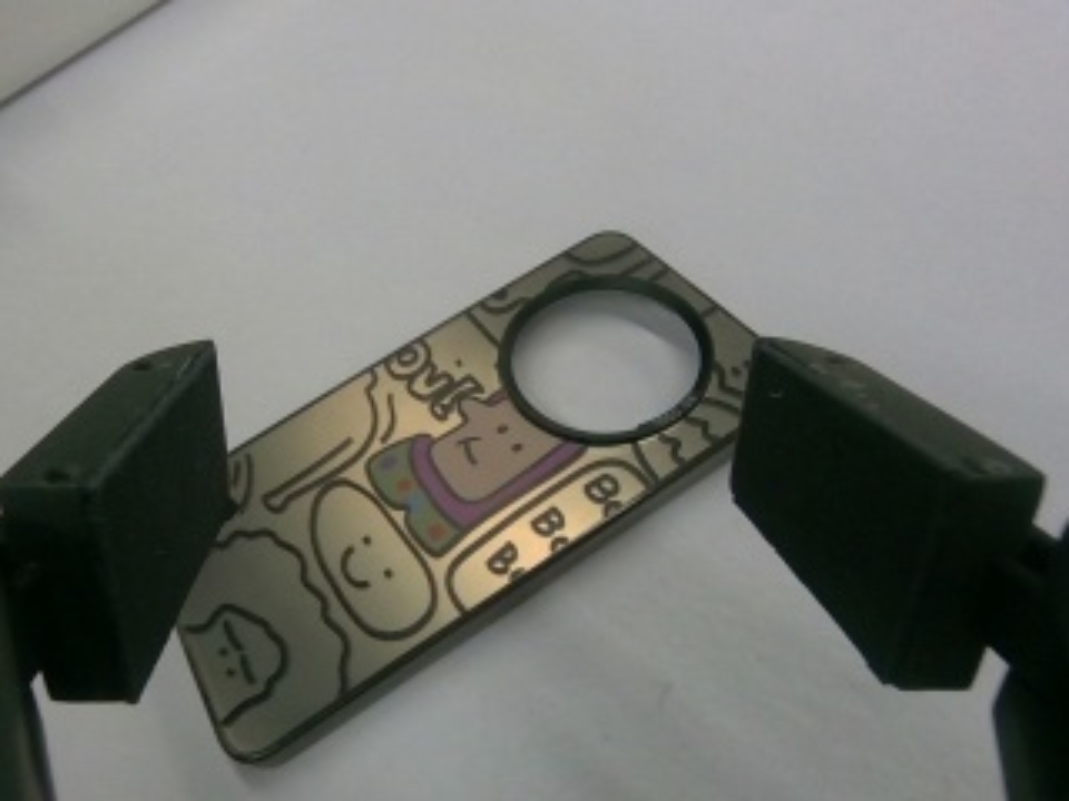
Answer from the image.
How big is the cartoon-printed phone case along its longest side in meters?
=> 0.162 m.
Looking at this photo, what's the depth of the cartoon-printed phone case in meters?
=> 0.181 m.
